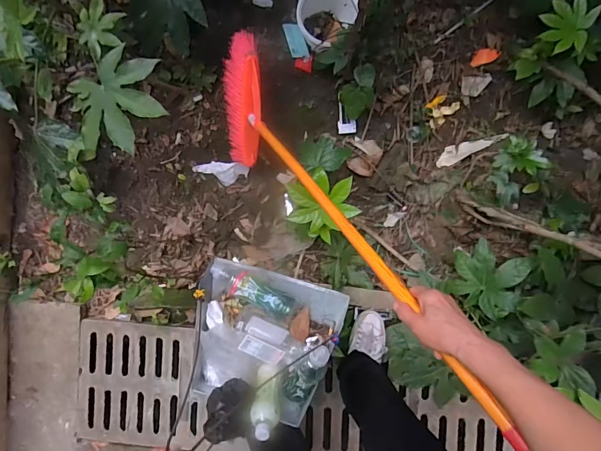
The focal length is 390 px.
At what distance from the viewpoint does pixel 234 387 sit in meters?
0.877

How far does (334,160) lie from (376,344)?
1.680 ft

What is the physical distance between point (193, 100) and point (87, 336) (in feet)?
2.553

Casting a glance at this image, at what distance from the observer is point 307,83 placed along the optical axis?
1.089 meters

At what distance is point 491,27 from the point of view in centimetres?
114.9

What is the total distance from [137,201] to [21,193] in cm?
34.3

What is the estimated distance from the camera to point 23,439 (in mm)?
1145

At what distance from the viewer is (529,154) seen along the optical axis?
1017mm

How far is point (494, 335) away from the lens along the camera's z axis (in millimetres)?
1090

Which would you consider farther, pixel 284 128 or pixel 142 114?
pixel 284 128

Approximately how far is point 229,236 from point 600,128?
1.091 metres

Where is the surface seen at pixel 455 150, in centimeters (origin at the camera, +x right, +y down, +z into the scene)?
(44.5, -21.5, 116.2)

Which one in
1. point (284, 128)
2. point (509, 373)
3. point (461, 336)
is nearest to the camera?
point (509, 373)

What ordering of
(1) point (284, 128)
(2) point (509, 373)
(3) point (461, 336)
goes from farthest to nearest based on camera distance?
(1) point (284, 128), (3) point (461, 336), (2) point (509, 373)

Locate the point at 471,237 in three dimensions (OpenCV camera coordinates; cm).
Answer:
(48.0, 3.5, 113.7)

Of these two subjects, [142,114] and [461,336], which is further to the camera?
[142,114]

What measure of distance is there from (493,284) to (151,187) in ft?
3.254

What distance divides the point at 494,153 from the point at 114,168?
110.5 centimetres

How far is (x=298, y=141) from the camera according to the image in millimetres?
1113

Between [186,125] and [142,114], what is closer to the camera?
[142,114]

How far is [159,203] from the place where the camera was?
117.3cm

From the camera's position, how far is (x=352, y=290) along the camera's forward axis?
1.157 meters

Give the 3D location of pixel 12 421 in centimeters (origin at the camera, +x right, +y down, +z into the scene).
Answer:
(-87.9, 59.9, 112.8)
